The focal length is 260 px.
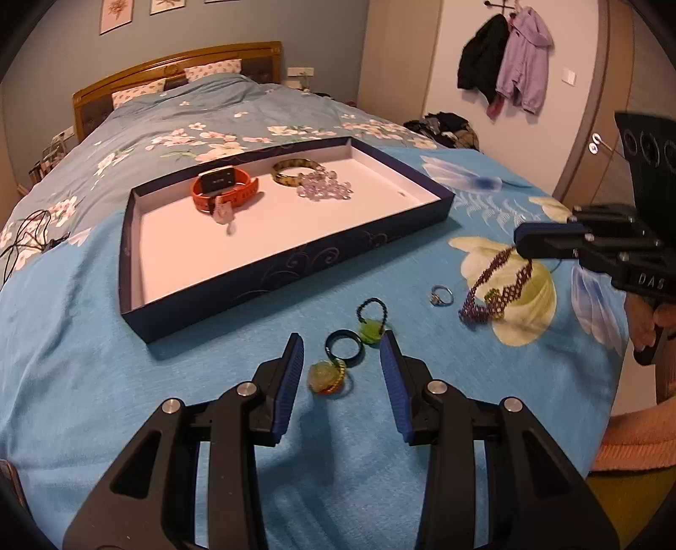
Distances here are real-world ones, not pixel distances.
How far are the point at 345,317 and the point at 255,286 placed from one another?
0.060 metres

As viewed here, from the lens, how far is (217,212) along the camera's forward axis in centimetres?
21.3

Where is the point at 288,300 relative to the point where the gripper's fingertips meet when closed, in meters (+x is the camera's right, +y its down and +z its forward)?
(-0.034, -0.017, 0.038)

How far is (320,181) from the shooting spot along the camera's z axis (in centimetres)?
25.9

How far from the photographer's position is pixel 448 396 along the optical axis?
71mm

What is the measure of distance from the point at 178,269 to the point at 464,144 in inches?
68.68

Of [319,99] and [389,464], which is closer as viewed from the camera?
[389,464]

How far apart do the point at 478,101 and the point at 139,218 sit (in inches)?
74.70

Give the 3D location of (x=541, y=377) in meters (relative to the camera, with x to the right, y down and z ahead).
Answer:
(0.146, 0.076, 0.136)

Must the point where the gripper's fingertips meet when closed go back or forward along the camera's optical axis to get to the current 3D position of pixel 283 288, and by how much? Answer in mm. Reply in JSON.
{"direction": "forward", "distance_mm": 44}

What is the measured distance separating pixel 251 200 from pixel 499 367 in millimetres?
261

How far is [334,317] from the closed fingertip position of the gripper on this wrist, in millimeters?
33

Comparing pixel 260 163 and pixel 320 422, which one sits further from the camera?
pixel 260 163

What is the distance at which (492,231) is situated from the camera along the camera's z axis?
25.9cm

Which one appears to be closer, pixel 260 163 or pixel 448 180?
pixel 260 163

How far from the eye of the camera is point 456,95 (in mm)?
1395

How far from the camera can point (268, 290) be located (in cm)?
16.8

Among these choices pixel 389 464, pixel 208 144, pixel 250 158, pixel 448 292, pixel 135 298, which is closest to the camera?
pixel 389 464

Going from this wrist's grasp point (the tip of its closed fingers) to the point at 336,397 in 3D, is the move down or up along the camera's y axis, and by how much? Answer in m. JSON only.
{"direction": "down", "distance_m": 0.031}

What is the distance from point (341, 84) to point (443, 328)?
8.909 ft

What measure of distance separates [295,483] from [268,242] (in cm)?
17.3

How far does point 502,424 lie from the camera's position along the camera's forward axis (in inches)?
2.23

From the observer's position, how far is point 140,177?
0.368 metres

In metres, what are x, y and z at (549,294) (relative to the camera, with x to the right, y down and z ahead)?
(0.206, 0.021, 0.196)

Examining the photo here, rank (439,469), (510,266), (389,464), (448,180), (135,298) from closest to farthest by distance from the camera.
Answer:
(439,469)
(389,464)
(135,298)
(510,266)
(448,180)

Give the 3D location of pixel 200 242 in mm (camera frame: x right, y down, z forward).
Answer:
(-119, -26, 197)

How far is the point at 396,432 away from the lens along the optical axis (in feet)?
0.376
